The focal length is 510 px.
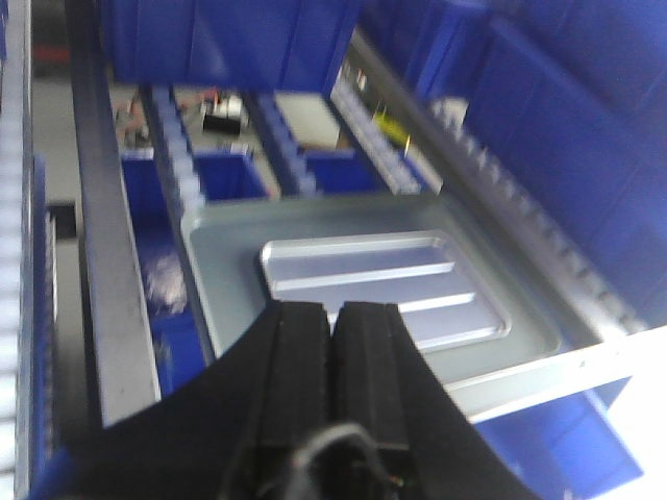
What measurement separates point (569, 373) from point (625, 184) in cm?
24.9

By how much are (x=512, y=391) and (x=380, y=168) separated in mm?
443

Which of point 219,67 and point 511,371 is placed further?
point 219,67

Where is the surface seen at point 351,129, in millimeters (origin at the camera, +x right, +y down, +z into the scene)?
(49, -163, 856)

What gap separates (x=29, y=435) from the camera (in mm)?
363

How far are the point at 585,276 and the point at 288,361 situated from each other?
0.620 m

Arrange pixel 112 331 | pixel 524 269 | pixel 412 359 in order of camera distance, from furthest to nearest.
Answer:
pixel 524 269 > pixel 112 331 > pixel 412 359

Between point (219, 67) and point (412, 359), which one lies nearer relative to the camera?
point (412, 359)

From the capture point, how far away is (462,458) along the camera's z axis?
0.068m

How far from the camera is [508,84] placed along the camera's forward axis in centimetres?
73.1

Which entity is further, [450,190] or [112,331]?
[450,190]

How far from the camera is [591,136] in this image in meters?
0.626

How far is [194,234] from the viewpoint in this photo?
1.602 feet

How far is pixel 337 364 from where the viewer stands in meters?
0.094

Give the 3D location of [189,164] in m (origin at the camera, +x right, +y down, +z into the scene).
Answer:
(-0.148, -0.070, 0.572)

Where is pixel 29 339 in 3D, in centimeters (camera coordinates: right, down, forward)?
(-22.7, 8.7, 40.2)

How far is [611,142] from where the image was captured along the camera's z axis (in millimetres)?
605

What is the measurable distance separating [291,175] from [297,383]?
632mm

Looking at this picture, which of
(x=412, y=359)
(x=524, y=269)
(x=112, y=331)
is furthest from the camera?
(x=524, y=269)

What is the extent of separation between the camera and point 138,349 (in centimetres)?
38.1

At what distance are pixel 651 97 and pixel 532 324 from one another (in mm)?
293

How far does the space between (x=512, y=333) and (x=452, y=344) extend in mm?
78

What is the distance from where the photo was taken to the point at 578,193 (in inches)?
25.68
